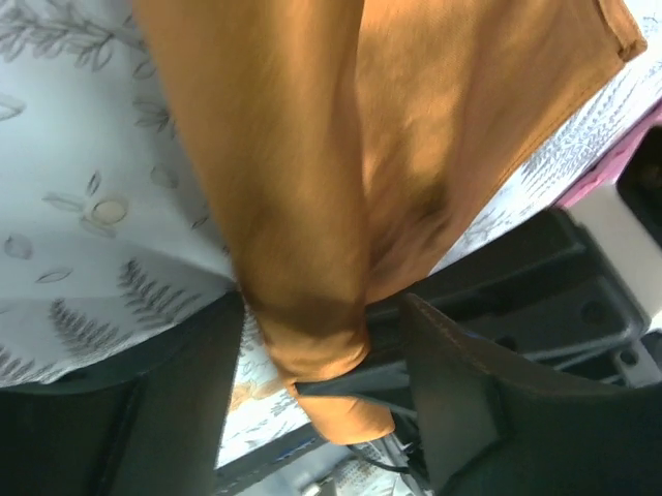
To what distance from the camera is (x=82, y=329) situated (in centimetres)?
11.4

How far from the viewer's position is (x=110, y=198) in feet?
0.296

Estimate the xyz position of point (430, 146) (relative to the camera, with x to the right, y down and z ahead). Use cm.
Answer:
(3.9, -3.9, 14.8)

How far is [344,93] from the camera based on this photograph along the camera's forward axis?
93 millimetres

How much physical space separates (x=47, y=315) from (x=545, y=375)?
0.115m

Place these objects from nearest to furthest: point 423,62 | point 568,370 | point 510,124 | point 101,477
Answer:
point 101,477, point 423,62, point 568,370, point 510,124

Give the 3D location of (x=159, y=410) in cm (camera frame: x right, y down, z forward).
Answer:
(-3.2, 3.1, 7.9)

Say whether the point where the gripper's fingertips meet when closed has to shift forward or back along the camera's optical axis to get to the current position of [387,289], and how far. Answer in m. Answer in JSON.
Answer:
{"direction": "forward", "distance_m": 0.052}

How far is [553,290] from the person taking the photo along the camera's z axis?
6.09 inches

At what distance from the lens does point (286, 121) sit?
0.264 feet

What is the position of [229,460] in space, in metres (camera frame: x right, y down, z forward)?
(-0.073, 0.163, 0.315)

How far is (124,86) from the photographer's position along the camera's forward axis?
7.5 cm

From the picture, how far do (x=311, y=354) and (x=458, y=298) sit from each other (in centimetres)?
6.5

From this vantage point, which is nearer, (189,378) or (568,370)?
(189,378)

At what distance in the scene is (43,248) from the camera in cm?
8.9

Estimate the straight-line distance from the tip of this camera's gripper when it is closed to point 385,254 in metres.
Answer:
0.049

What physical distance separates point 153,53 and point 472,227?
233 mm

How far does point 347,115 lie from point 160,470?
0.284 feet

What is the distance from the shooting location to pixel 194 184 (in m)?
0.102

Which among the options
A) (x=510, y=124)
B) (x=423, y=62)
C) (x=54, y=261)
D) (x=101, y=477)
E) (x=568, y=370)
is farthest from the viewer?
(x=510, y=124)

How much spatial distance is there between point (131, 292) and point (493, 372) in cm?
9.6

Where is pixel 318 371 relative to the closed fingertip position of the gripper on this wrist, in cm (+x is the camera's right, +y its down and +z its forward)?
(0.0, 2.7, 0.2)

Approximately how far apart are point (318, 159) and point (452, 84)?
0.067 metres

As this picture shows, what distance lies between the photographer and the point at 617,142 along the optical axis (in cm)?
34.1

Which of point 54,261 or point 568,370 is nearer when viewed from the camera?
point 54,261

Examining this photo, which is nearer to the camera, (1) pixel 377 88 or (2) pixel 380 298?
(1) pixel 377 88

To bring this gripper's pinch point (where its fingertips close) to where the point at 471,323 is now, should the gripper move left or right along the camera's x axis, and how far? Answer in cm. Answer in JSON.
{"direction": "right", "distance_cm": 5.9}
